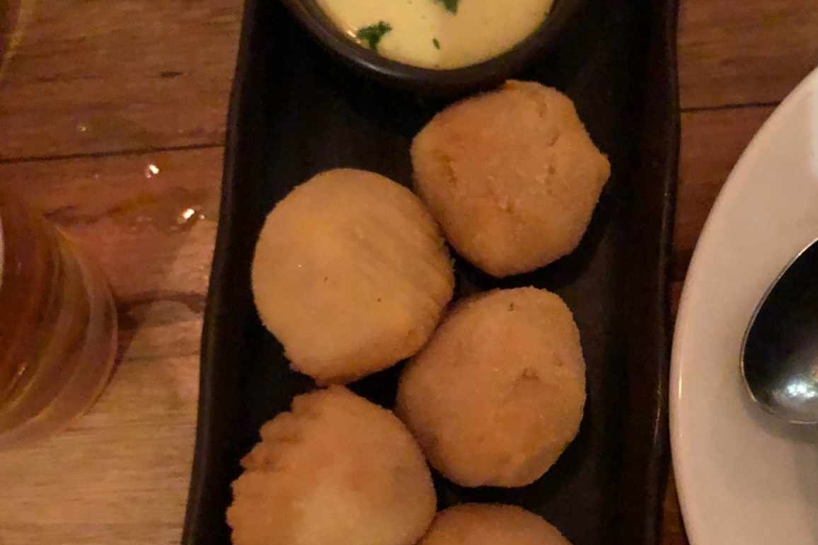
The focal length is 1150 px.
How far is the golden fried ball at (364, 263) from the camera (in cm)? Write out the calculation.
Endpoints: (348, 168), (348, 383)
Physical span: about 4.8 cm
Span in pixels = 383 - 168 = 215 px
Distance = focal length * physical span / span in pixels = 1150 * 4.8 / 215 = 25.7 cm
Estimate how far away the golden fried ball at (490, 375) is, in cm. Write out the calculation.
Endpoints: (493, 290), (493, 488)
Physical span: about 4.5 cm
Span in pixels = 488 - 290 = 198 px
Distance = focal length * physical span / span in pixels = 1150 * 4.5 / 198 = 26.1 cm
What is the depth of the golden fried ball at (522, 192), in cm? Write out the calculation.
Endpoints: (461, 100), (560, 259)
Physical span: about 4.3 cm
Span in pixels = sqrt((560 - 461)^2 + (259 - 100)^2) = 187 px
Distance = focal length * physical span / span in pixels = 1150 * 4.3 / 187 = 26.4 cm
